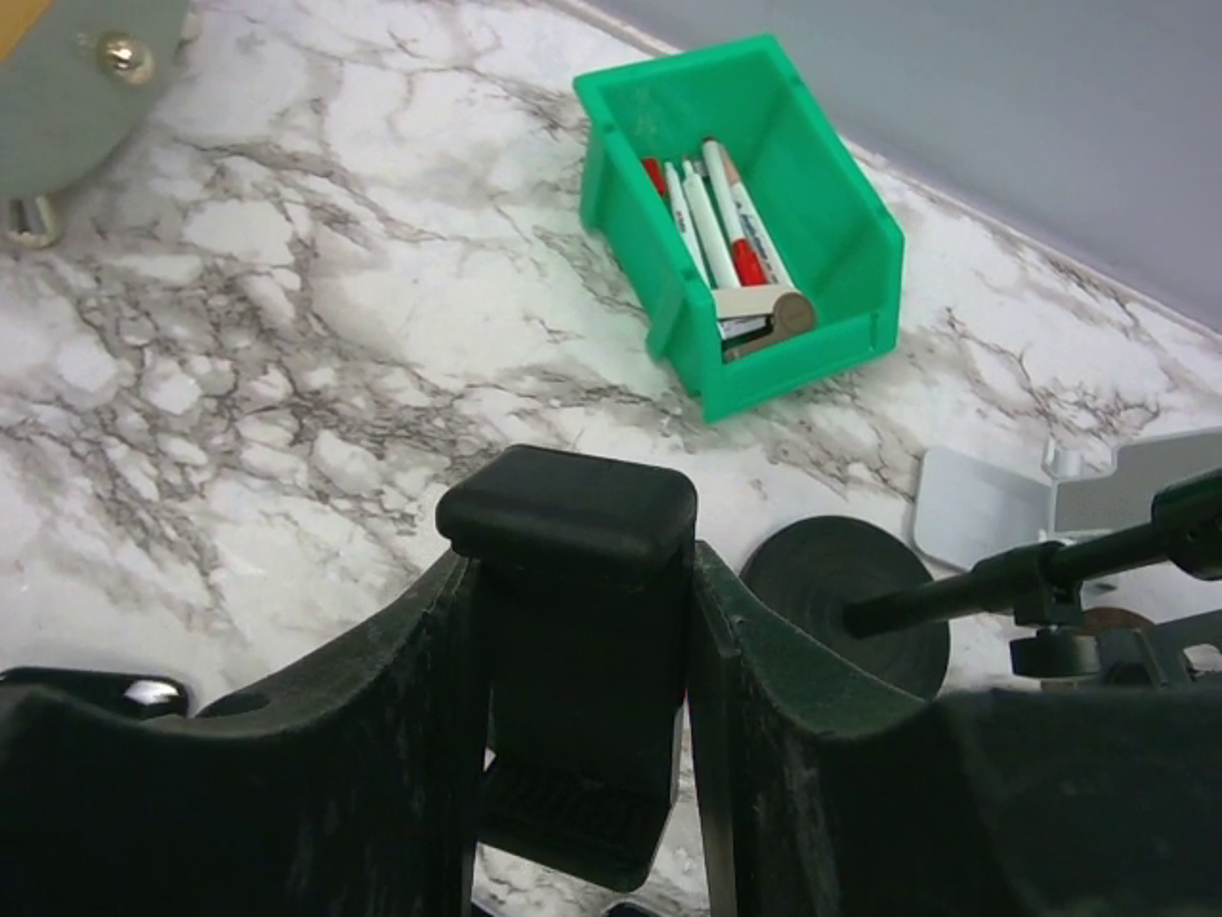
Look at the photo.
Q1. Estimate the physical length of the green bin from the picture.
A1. about 18.5 centimeters

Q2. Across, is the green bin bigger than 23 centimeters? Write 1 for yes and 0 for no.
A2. 0

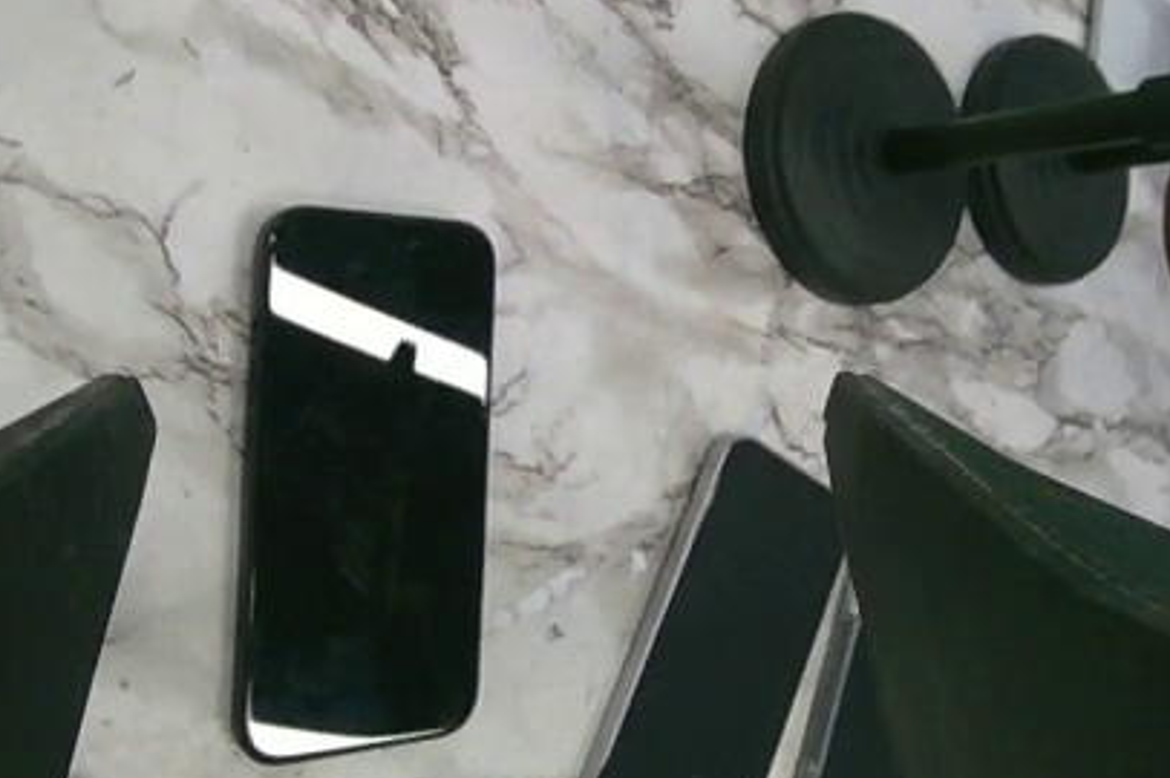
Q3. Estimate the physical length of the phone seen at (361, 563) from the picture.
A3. about 14.7 centimeters

